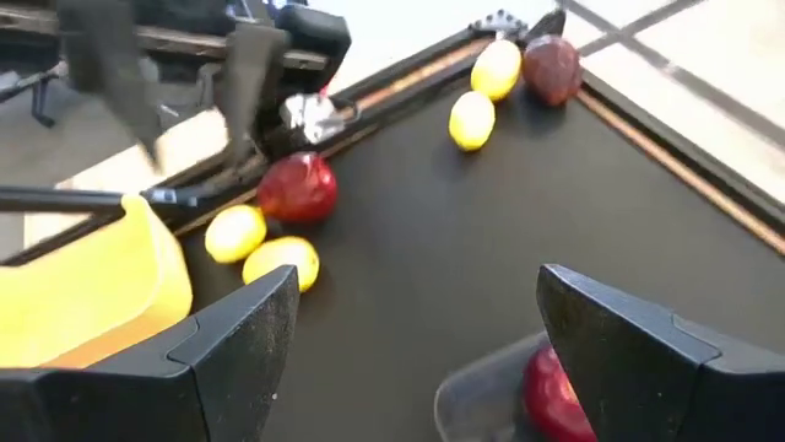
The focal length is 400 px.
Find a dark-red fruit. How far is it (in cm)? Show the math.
Position in the image: (298, 186)
Edge pixels: (259, 187), (336, 187)
Size in the image = 336 - 259 = 77 px
Actual size ≈ 8.3 cm
Distance from the camera = focal length × actual size / size in the image = 400 × 8.3 / 77 = 43.1 cm
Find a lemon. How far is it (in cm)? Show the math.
Position in the image: (236, 232)
Edge pixels: (211, 256), (258, 209)
Size in the image = √((258 - 211)² + (256 - 209)²) = 66 px
Actual size ≈ 7.0 cm
Distance from the camera = focal length × actual size / size in the image = 400 × 7.0 / 66 = 42.4 cm
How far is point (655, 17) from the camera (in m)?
1.83
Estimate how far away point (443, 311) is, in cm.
39.1
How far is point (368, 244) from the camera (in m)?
0.44
